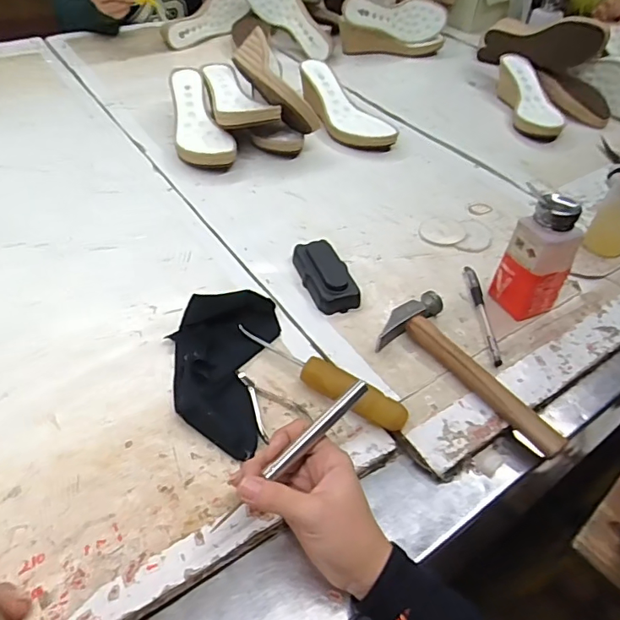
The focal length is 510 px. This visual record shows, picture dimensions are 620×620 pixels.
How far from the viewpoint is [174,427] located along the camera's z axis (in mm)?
442

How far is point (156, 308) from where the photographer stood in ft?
1.789

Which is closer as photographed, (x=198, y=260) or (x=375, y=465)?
(x=375, y=465)

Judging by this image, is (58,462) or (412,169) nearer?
(58,462)

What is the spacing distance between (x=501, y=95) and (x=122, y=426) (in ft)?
2.896

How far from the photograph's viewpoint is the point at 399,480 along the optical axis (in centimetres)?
44.1

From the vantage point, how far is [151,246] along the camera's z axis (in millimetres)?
622

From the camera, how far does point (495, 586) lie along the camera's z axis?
72.5cm

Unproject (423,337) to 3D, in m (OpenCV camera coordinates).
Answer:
(0.117, 0.028, 0.523)

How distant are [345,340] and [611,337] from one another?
29.2cm

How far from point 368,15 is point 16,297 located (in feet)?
2.955

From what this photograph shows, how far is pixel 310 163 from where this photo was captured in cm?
78.8

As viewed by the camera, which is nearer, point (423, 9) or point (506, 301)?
point (506, 301)

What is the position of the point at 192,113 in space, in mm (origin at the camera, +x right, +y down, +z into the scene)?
(-187, -312, 803)

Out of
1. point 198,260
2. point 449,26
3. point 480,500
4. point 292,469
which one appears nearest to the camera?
point 292,469

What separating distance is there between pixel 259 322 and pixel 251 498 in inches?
8.58

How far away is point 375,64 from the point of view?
1.104 m

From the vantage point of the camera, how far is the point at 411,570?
1.167 feet

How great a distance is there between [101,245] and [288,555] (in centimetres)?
42.3

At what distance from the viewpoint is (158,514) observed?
0.389m

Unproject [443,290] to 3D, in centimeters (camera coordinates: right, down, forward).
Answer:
(15.6, -2.2, 59.1)

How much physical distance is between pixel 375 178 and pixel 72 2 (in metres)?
0.907

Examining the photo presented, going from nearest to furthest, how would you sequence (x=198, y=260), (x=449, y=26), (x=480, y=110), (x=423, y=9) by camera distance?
(x=198, y=260), (x=480, y=110), (x=423, y=9), (x=449, y=26)
